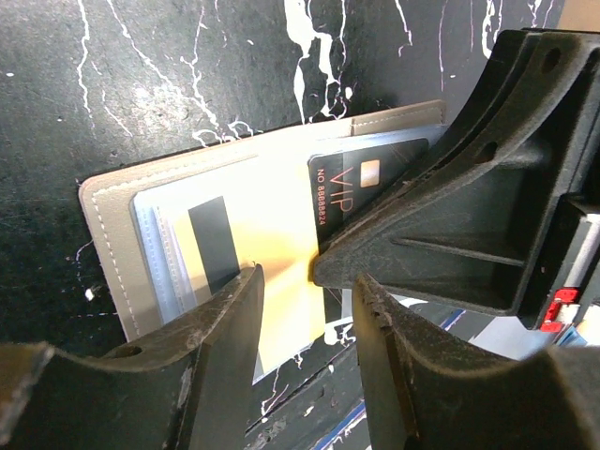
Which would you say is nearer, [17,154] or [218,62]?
[17,154]

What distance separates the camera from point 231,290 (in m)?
0.120

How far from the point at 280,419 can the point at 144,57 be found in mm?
193

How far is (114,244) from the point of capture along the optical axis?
12.0cm

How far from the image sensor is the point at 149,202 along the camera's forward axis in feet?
0.404

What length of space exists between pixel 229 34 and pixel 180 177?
0.046 meters

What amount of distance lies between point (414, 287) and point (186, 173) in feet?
0.322

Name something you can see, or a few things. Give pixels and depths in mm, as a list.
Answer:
- card holder (107, 226): 117 mm
- tan-orange card (280, 235): 161 mm
- black vip card (360, 183): 176 mm

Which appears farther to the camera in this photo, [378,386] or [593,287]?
[593,287]

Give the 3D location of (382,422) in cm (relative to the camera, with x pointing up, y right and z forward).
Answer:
(-4.3, 1.8, 8.6)

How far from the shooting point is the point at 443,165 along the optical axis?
0.159 metres

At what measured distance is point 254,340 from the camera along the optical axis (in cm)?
14.1

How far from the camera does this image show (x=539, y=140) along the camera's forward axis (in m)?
0.131

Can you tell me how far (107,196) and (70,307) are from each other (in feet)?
0.121

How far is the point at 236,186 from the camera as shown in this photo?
0.142 m

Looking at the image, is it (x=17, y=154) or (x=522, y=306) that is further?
(x=522, y=306)

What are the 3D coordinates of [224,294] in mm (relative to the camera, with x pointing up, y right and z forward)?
(-20, -21, 116)

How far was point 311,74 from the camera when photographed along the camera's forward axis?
0.151 meters
